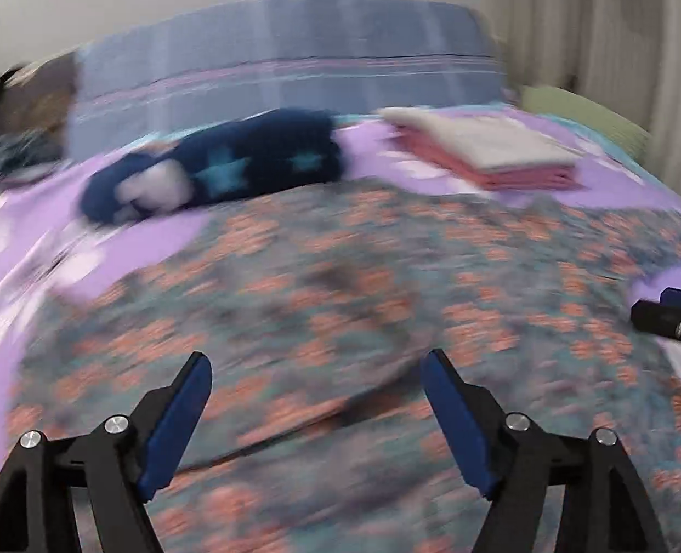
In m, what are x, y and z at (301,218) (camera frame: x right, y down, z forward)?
(-0.037, -0.055, 0.320)

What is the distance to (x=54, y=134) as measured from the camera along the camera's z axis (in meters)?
0.700

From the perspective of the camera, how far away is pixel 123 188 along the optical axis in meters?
0.351

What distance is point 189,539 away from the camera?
11.4cm

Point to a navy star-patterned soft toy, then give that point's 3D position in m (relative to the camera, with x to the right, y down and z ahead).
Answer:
(214, 175), at (-0.141, -0.115, 0.351)

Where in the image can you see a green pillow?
(582, 114)

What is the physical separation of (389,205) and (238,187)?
6.66 inches

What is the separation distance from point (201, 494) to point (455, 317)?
0.203 metres

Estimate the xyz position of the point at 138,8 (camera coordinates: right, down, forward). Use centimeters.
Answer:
(-68.1, -92.6, 72.3)

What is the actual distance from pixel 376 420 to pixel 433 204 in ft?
0.802

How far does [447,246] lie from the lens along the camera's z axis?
306mm

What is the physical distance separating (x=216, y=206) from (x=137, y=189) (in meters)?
0.109

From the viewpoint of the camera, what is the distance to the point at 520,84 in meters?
1.250

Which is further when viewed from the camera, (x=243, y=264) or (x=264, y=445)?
(x=243, y=264)

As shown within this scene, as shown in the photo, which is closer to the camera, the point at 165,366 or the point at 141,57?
the point at 165,366

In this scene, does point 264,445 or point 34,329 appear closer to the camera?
point 264,445

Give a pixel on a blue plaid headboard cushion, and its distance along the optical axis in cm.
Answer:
(291,49), 83.7 cm

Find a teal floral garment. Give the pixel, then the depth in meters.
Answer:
(379, 295), 0.258 meters

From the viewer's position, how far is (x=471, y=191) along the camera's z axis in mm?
378

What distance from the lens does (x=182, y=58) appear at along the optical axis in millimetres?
754

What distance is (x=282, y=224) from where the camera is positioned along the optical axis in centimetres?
31.2
